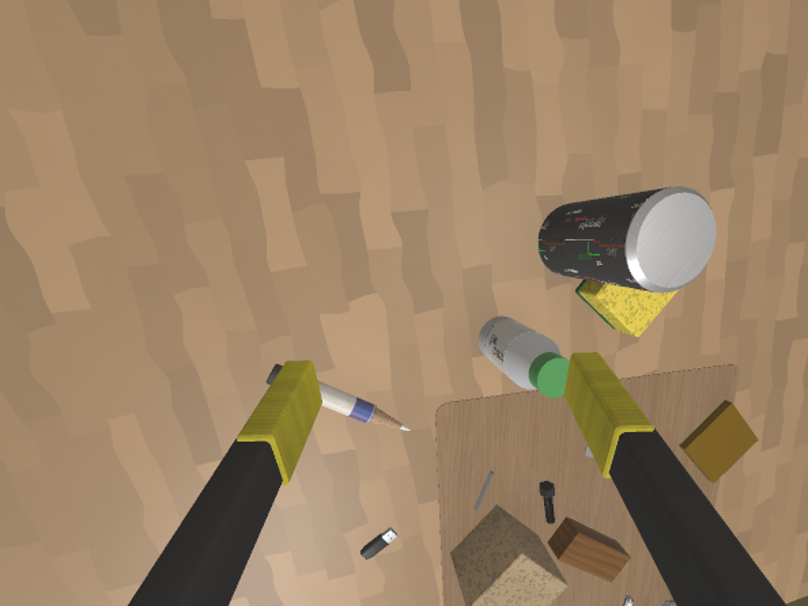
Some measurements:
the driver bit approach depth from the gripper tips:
15.7 centimeters
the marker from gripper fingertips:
21.8 centimeters
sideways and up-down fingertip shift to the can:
Right: 11.8 centimeters, then up: 1.3 centimeters
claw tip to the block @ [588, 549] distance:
41.1 centimeters
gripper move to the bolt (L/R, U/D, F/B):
Right: 12.3 centimeters, then down: 28.7 centimeters, then forward: 15.9 centimeters
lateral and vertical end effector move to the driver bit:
Right: 4.9 centimeters, then down: 26.5 centimeters
